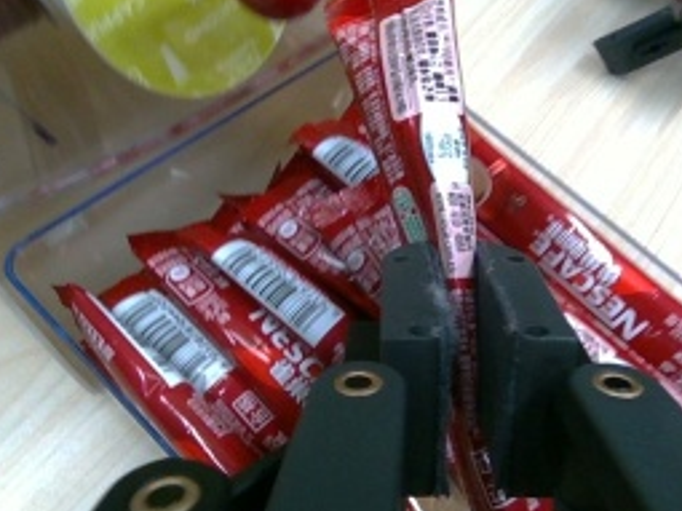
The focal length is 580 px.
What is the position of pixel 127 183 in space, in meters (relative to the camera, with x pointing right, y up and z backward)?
(-0.050, 0.017, -0.142)

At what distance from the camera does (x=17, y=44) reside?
0.10m

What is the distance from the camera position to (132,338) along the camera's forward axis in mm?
143

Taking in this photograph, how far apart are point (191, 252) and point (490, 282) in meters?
0.09

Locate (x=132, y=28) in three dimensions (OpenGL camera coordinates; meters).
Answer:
(-0.038, 0.042, -0.110)

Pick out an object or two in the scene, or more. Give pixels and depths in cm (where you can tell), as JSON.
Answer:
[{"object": "yellow capsule", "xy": [156, 12], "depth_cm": 11.2}, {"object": "clear tray", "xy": [36, 252]}]

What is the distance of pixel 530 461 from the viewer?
0.255 ft

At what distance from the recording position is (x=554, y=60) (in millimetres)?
306

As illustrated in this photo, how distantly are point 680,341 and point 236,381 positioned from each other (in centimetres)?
11.5

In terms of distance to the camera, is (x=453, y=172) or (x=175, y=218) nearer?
(x=453, y=172)

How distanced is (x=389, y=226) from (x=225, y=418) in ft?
0.19

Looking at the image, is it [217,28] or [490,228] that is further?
[490,228]

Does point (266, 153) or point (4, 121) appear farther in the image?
point (266, 153)

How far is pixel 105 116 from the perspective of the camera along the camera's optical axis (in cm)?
12.5

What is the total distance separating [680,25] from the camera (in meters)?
0.27

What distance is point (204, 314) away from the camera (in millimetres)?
147

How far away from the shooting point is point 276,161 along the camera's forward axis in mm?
179
